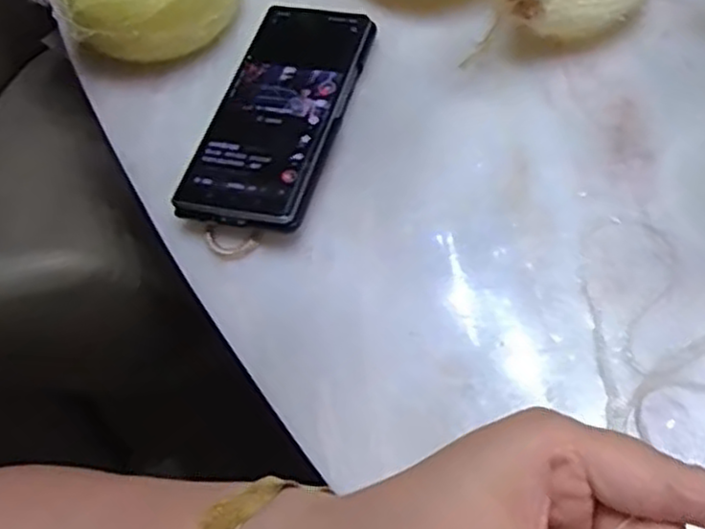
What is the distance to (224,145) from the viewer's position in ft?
1.441

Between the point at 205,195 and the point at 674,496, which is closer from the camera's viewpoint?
the point at 674,496

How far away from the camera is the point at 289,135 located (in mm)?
429

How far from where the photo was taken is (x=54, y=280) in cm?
59.7

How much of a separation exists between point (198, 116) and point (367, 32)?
0.119m

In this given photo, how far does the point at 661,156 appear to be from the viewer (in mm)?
404

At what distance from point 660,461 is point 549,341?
0.564 ft

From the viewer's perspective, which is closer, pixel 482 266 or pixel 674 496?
pixel 674 496

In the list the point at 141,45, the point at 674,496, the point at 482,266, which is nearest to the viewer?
the point at 674,496

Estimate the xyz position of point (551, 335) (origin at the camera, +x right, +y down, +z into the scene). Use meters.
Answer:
(0.106, 0.037, 0.375)

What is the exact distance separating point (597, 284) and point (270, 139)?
205 mm

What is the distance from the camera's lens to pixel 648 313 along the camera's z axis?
0.369 m

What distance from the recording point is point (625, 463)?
207 millimetres

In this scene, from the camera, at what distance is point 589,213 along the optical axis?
1.311 feet

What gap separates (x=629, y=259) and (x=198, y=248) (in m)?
0.247

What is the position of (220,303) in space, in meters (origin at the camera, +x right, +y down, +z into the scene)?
(-0.070, 0.020, 0.425)

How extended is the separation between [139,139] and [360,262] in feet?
0.591

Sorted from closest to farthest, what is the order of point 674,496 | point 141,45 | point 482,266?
point 674,496, point 482,266, point 141,45

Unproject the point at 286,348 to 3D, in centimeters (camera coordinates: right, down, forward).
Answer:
(-3.2, 4.4, 40.6)

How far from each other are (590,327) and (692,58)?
197mm

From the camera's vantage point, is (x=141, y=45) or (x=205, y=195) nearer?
(x=205, y=195)

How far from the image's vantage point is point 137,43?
1.564 feet

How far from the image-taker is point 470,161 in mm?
427
